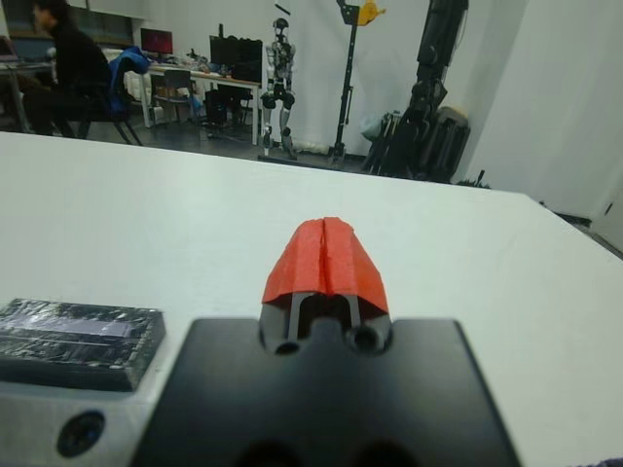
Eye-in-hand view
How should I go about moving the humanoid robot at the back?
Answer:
Carefully, keeping it steady and upright.
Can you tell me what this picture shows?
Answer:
A gripper with red-covered fingertips reaches over a white table in a lab-like room, with a humanoid robot, desks and someone in dark clothes in the background.
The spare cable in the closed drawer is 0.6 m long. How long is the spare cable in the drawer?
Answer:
0.6 m
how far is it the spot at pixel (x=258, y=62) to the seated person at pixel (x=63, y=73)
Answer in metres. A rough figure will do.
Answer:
~2.0 m.
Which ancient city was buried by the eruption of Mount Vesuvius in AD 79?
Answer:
Pompeii
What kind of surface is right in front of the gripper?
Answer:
It is a wide, smooth white tabletop.
